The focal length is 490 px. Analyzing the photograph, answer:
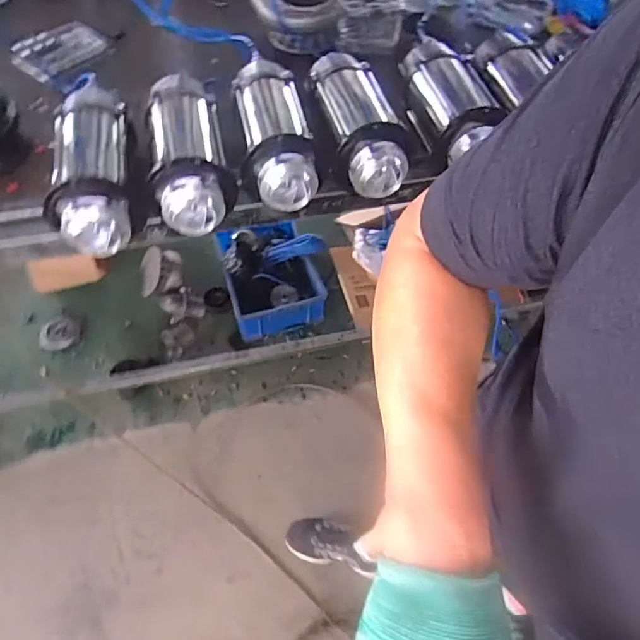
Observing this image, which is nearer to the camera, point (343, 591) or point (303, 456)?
point (343, 591)

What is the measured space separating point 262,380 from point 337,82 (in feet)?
3.05

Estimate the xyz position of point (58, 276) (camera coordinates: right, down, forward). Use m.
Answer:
(-0.871, -0.146, 1.643)

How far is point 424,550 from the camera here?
11.83 inches

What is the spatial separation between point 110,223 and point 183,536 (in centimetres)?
91.4

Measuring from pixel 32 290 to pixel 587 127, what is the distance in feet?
5.76

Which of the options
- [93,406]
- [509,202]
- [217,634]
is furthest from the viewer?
[93,406]

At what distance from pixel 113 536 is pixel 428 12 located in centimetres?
151.3

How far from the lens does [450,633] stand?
11.13 inches

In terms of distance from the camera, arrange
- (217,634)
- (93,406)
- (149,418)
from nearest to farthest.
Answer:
(217,634) → (93,406) → (149,418)

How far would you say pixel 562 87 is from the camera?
10.17 inches

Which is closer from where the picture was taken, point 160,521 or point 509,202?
point 509,202

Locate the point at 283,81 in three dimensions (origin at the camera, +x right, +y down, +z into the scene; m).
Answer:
(-0.064, -0.423, 0.876)

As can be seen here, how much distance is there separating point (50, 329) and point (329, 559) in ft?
3.82

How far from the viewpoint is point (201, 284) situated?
1.70 metres

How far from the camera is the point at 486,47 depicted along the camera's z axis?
941 millimetres

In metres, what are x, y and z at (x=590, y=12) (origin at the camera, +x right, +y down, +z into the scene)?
(0.621, -0.705, 1.132)

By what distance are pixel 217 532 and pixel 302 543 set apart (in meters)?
0.23

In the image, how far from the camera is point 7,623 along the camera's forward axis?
4.074ft

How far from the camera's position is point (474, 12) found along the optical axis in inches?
47.75

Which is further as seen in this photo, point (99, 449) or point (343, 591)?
point (99, 449)

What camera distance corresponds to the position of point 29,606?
126.0cm

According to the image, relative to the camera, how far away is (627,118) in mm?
215
